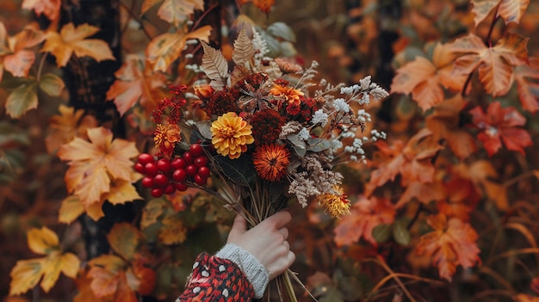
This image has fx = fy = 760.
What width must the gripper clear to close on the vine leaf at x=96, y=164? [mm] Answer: 116 millimeters
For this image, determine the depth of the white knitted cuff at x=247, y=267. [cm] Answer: 97.7 centimeters
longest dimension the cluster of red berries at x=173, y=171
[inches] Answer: 3.6 inches
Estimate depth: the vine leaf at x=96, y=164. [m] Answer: 1.164 meters
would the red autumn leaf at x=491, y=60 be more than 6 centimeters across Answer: Yep
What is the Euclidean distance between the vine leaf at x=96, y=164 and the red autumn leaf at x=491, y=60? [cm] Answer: 60.8 centimeters
